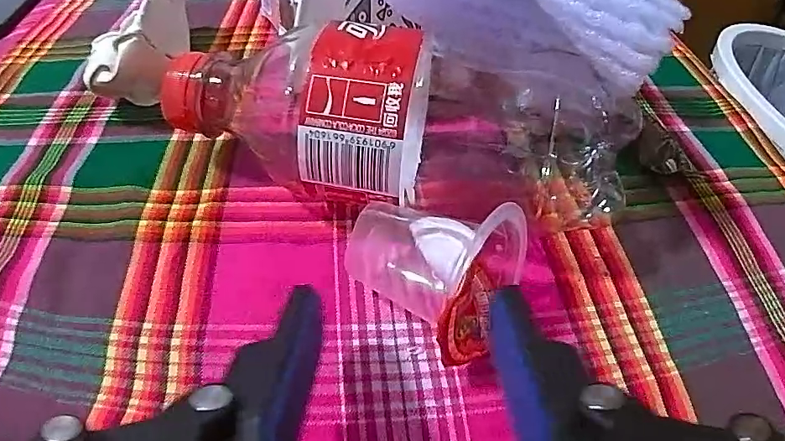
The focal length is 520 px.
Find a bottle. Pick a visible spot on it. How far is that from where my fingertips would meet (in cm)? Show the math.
Where the fingertips would meet: pixel (408, 299), depth ≈ 13.1 cm
Bottle: pixel (347, 112), depth ≈ 14.1 cm
Forward = object depth − fingertip depth = 14.1 − 13.1 = 1.0 cm
Right of the fingertips ≈ -1.7 cm
Down from the fingertips ≈ -4.9 cm
Total distance = √(forward² + right² + down²) = √(1.0² + (-1.7)² + (-4.9)²) = 5.3 cm
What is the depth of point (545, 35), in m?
0.150
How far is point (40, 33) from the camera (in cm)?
26.8
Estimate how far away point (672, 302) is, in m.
0.155
